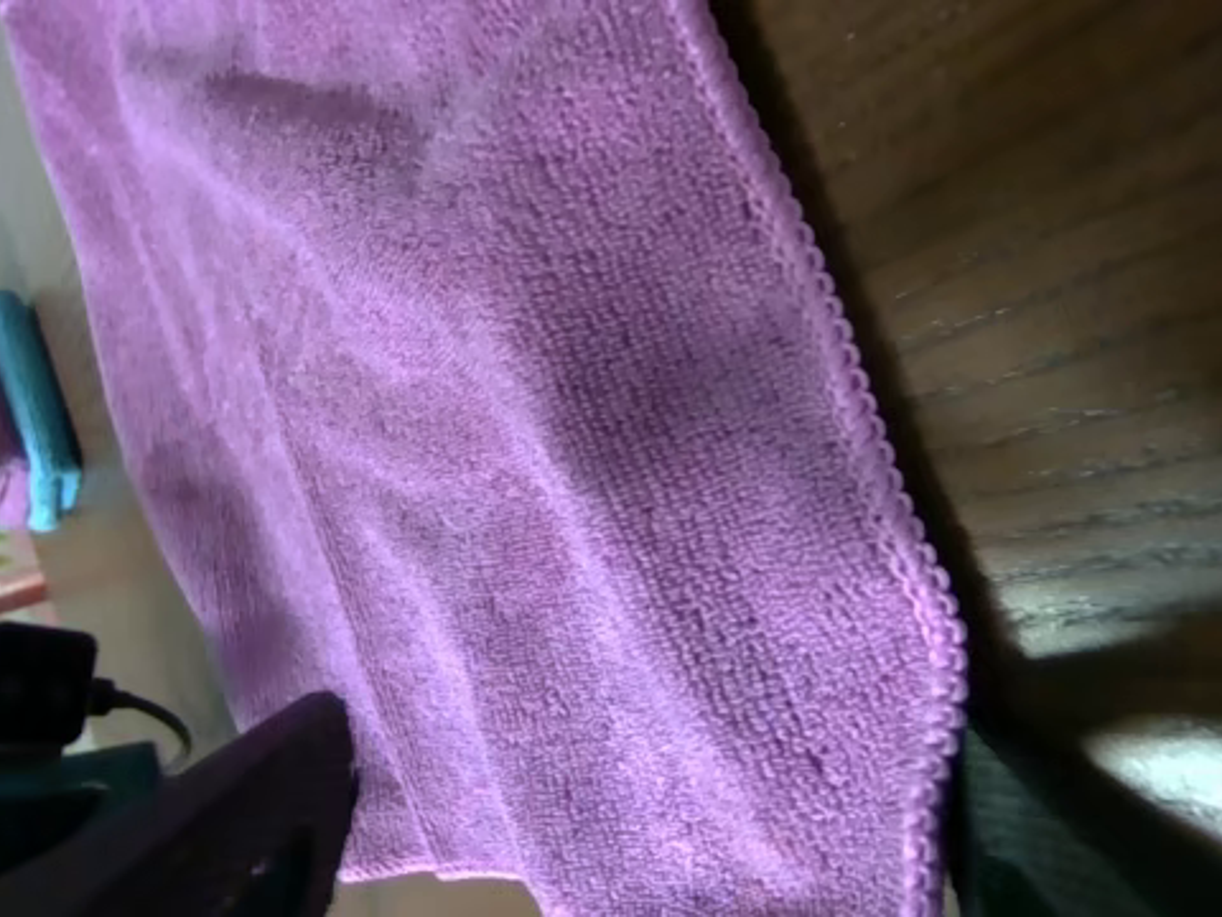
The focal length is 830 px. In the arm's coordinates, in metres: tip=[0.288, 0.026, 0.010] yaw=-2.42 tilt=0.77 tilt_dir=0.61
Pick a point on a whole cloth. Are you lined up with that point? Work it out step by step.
Whole cloth: at (586, 538)
Spot straight below the gripper: (750, 683)
Error right in the image ≈ -0.028 m
Error up in the image ≈ 0.013 m
Image right, in the arm's axes = (cos(yaw), sin(yaw)) = (cos(-2.42), sin(-2.42)) = (-0.751, -0.661)
Image up, in the arm's axes = (-sin(yaw), cos(yaw)) = (0.661, -0.751)
Move = error right · image right + error up · image up = -0.028 · (-0.751, -0.661) + 0.013 · (0.661, -0.751) = (0.030, 0.009) m
Target = tip + move = (0.288, 0.026) + (0.030, 0.009) = (0.318, 0.035) m
Distance to move = √(0.030² + 0.009²) = 0.031 m
Lined up (within 0.02 m)? 0.031 ≥ 0.02, so no
